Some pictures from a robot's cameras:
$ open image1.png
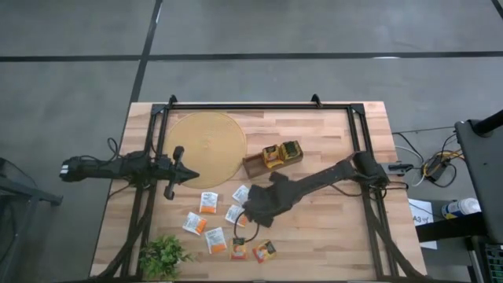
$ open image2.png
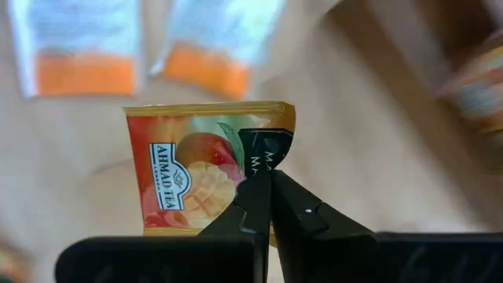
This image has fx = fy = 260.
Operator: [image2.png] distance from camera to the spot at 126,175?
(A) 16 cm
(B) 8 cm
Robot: A
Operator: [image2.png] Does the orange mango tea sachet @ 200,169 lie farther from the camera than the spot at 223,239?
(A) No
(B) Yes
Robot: B
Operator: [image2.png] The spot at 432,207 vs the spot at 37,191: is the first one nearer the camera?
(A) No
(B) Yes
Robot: A
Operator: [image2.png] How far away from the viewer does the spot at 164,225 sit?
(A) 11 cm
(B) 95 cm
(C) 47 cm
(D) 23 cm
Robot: A
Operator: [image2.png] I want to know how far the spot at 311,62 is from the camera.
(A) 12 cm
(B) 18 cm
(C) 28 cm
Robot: B
